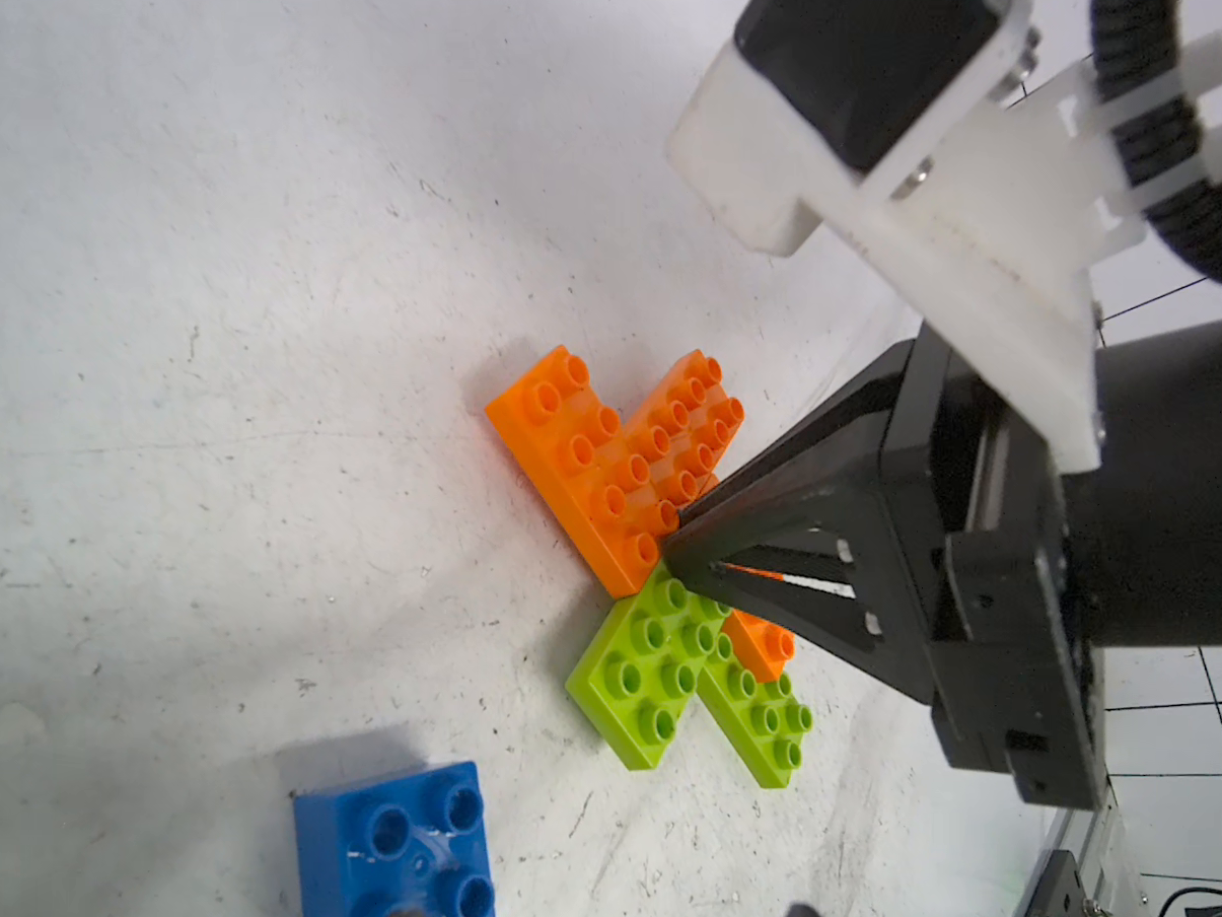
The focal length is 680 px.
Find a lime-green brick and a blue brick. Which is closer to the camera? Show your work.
Lime-green brick: at (631, 686), depth ≈ 18.3 cm
Blue brick: at (393, 834), depth ≈ 12.6 cm
Depths: 12.6 < 18.3
Answer: blue brick
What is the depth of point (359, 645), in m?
0.151
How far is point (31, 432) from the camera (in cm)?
11.7
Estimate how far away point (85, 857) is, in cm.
11.0
